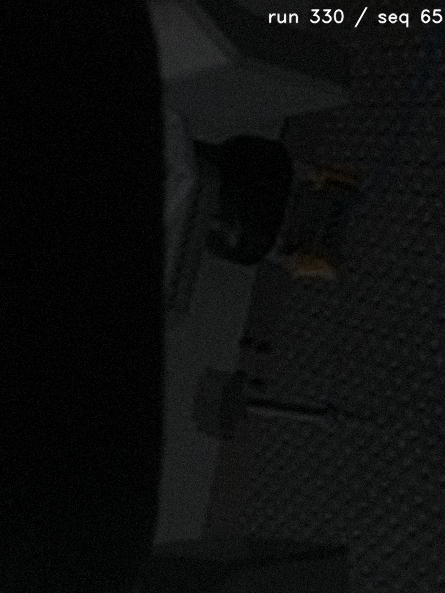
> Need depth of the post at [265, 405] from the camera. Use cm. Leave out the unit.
88
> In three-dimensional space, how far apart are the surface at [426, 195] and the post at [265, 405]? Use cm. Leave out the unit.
18
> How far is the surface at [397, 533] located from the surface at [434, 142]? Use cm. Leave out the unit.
26
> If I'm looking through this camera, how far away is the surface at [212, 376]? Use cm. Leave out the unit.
83
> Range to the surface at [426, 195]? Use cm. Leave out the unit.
85
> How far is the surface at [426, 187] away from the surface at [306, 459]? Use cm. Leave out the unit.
22
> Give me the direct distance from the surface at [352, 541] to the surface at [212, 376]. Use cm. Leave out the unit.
15
